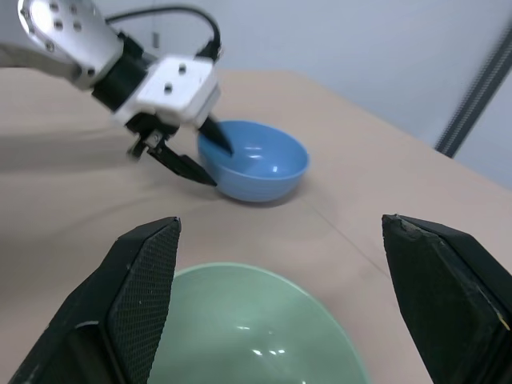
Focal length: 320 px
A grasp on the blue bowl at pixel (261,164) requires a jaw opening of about 4 in.
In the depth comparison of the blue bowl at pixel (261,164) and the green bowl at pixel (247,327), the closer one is the green bowl.
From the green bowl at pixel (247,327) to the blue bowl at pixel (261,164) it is 9 in.
